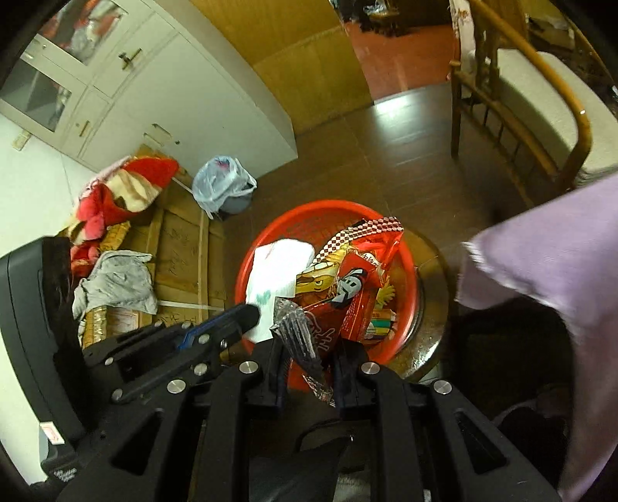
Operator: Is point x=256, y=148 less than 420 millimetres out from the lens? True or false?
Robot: False.
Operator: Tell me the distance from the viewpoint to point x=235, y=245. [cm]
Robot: I'd say 108.0 centimetres.
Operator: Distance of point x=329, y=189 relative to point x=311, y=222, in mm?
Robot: roughly 740 millimetres
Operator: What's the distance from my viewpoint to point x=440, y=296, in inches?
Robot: Depth: 13.6 inches.
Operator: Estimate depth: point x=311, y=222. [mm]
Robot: I'd estimate 289 millimetres.
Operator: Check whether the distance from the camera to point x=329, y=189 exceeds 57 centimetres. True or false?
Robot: True.
